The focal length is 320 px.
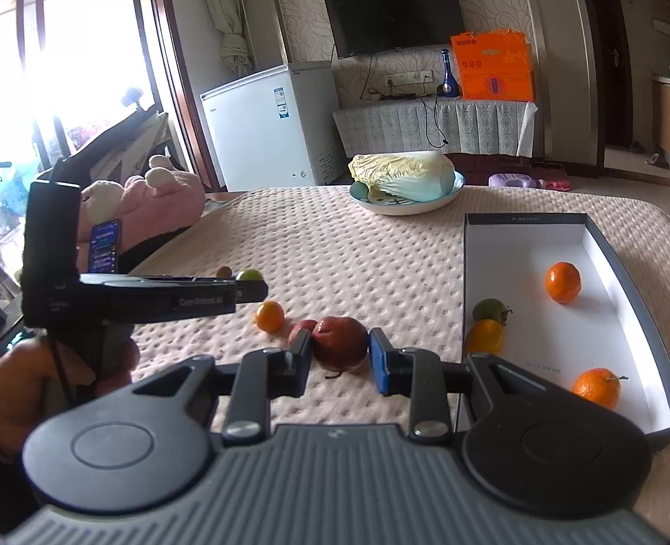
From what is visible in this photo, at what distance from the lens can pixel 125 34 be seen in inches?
59.58

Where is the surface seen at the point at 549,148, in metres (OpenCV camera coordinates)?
(1.407, -0.794, 1.641)

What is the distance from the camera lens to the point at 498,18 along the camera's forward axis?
1.33 metres

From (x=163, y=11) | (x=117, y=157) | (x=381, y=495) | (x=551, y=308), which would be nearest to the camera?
(x=381, y=495)

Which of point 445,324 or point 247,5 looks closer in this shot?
point 445,324

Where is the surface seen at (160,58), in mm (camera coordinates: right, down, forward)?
(-1375, -1648, 1810)

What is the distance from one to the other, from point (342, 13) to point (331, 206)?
6.600ft

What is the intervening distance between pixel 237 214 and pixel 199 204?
0.09m

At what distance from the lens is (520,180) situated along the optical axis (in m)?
1.48

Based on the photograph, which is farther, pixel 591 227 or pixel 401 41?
pixel 401 41

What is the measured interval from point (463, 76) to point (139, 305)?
1.83 m

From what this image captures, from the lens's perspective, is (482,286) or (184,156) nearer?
(482,286)

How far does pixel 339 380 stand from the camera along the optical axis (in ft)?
0.87

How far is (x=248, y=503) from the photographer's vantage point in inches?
1.51

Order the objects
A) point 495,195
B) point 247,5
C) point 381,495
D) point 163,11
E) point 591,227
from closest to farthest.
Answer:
point 381,495 → point 591,227 → point 495,195 → point 163,11 → point 247,5

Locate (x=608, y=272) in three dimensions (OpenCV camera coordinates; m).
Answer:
(0.293, 0.004, 0.251)

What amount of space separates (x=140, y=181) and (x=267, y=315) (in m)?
0.53

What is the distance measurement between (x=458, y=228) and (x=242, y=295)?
13.14 inches

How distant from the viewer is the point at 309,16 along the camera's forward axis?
1873 mm

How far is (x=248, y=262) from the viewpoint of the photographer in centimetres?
48.2

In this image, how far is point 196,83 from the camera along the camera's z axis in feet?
6.78

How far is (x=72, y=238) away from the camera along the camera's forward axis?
12.7cm

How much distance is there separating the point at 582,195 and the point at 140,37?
2.78 m
